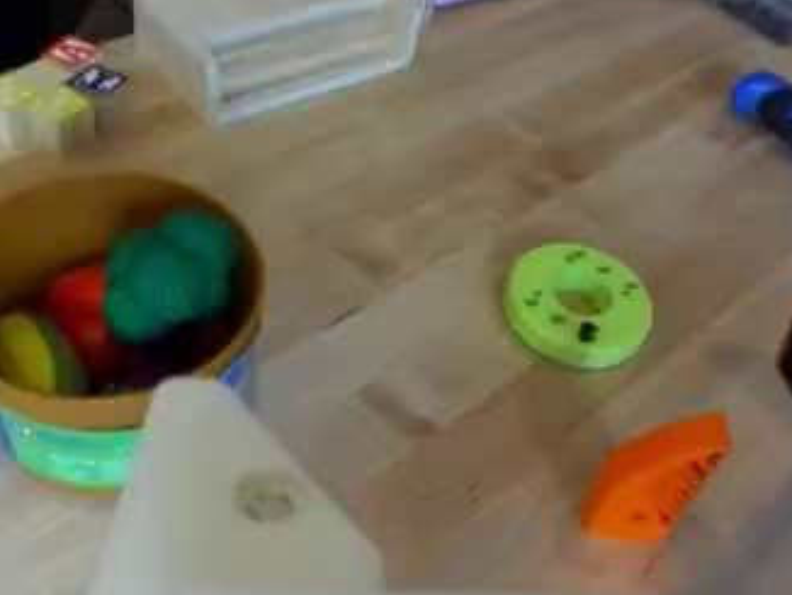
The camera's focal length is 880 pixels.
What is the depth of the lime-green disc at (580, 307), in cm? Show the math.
True size ~ 8.8 cm
Opposite edges: (510, 272), (645, 339)
Apparent size = sqrt((645 - 510)**2 + (339 - 272)**2) = 151 px
Distance = focal length * true size / apparent size = 880 * 8.8 / 151 = 51.3 cm
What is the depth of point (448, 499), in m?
0.446
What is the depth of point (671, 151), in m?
0.679
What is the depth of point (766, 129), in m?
0.718
